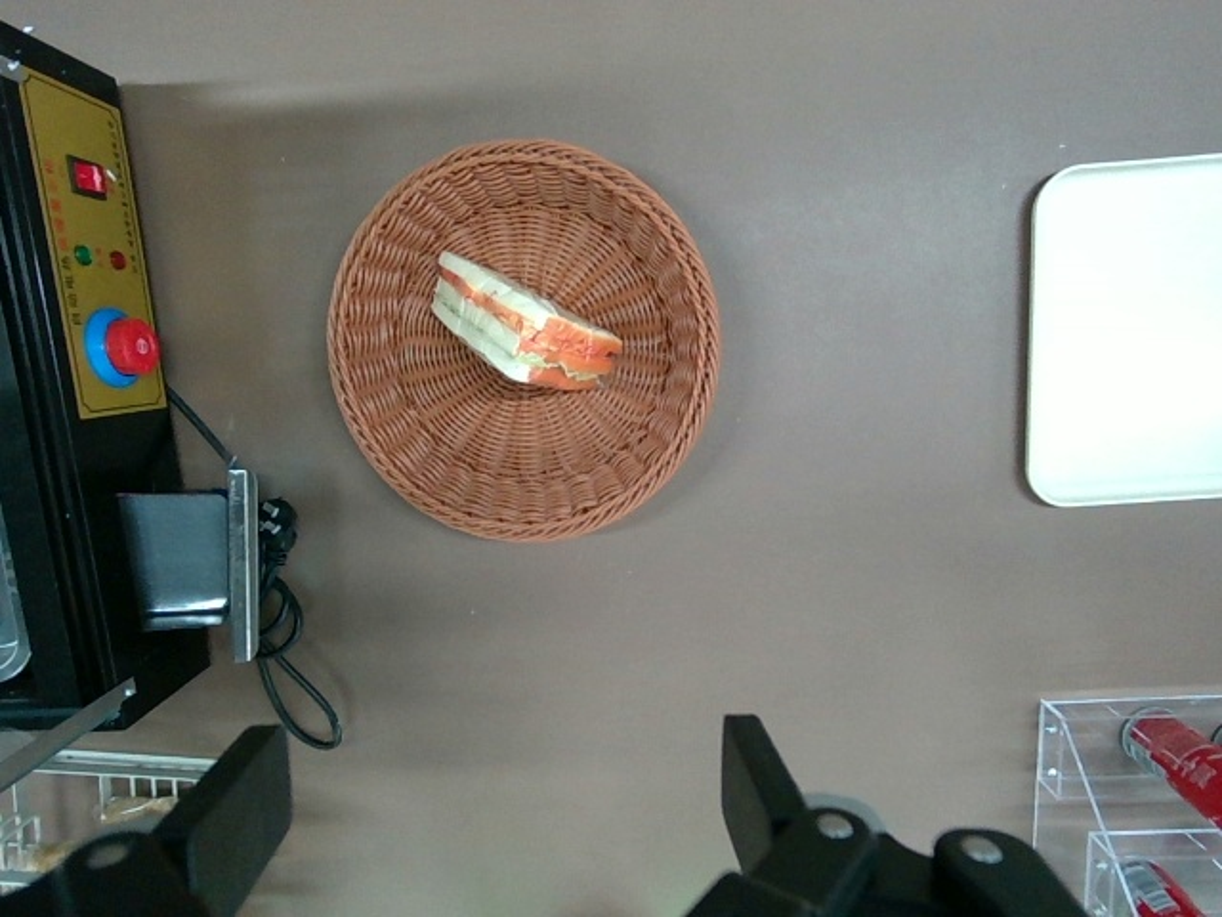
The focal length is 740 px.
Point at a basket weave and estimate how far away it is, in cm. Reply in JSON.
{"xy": [506, 459], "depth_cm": 61.0}
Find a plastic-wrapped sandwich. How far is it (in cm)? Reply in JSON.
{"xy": [541, 344], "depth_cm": 48.4}
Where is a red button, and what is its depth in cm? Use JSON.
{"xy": [134, 348], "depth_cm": 54.4}
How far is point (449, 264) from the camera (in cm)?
56.3
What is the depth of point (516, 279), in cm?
57.8
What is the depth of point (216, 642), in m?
0.66
